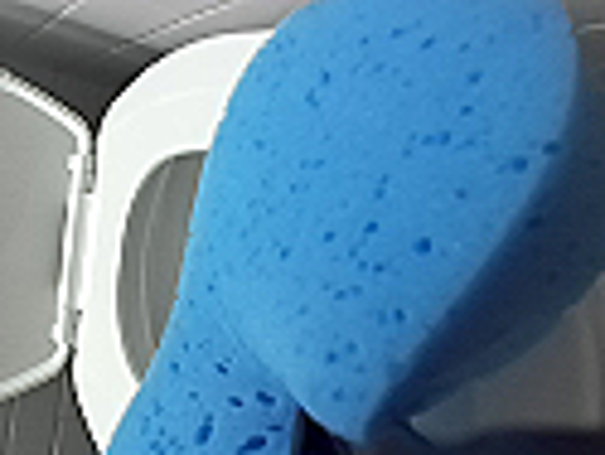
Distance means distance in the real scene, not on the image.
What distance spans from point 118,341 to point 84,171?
0.601ft

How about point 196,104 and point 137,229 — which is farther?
point 137,229

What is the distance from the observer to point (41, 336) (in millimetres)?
431

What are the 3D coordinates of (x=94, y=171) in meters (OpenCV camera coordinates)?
(-0.225, -0.060, 0.438)

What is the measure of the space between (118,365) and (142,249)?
11.6cm

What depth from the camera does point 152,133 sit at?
37.1cm

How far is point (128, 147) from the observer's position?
39.7cm

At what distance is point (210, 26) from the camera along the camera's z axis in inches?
17.23

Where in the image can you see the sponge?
[384,244]

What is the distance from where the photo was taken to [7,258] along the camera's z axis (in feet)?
1.346

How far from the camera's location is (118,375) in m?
0.390

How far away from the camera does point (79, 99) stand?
712mm

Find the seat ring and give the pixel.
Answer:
(147, 147)

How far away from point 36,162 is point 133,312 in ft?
0.625

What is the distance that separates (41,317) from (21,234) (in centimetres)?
9.2

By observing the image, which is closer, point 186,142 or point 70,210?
point 186,142

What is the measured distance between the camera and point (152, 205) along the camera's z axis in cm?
41.1

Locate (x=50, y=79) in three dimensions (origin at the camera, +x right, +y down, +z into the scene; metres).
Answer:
(-0.427, -0.251, 0.678)
